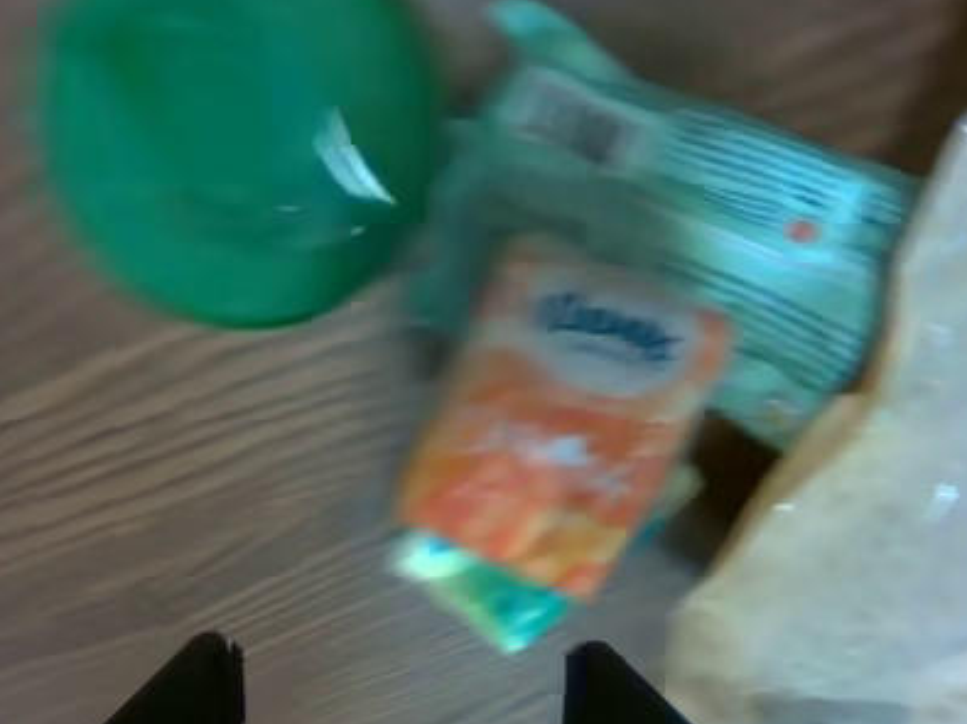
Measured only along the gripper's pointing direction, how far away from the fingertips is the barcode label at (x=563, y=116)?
0.115 meters

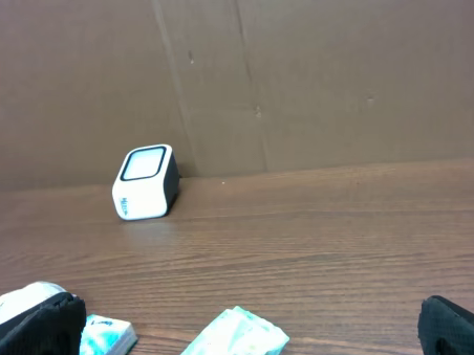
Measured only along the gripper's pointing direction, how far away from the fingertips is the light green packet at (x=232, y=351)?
0.116 meters

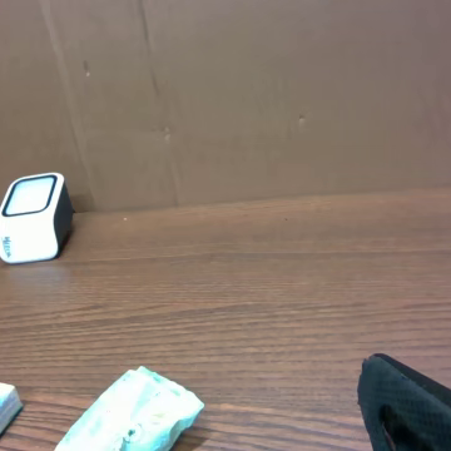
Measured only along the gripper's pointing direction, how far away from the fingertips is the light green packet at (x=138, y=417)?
0.117 meters

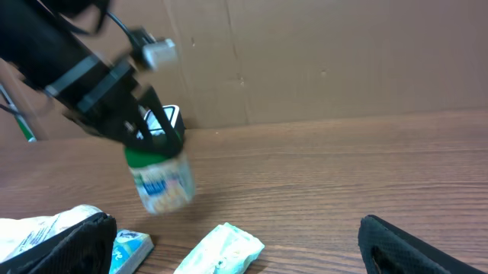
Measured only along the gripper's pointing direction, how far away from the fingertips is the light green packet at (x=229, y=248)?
0.122 meters

